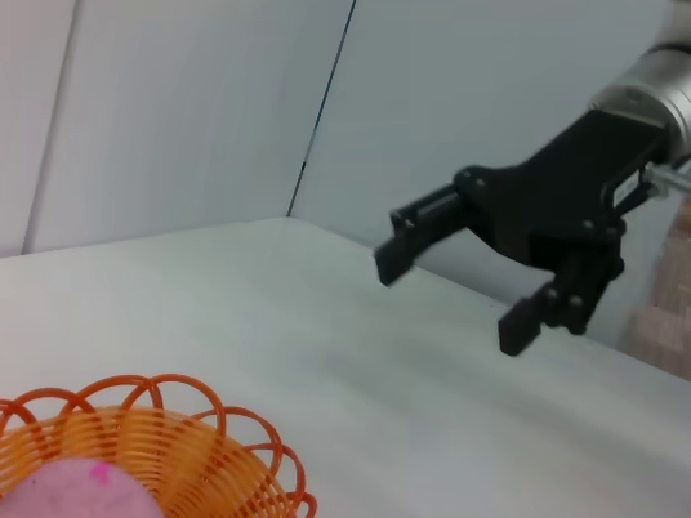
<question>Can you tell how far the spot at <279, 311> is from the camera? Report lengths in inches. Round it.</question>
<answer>About 24 in.</answer>
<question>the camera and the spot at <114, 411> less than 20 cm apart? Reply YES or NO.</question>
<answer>NO.</answer>
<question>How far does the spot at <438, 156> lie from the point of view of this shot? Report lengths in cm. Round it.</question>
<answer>About 87 cm.</answer>
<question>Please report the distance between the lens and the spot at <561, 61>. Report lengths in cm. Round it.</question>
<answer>About 81 cm.</answer>
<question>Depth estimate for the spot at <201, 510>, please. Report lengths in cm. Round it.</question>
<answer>About 31 cm.</answer>
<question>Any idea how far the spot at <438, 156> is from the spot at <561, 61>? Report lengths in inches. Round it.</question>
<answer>About 6 in.</answer>
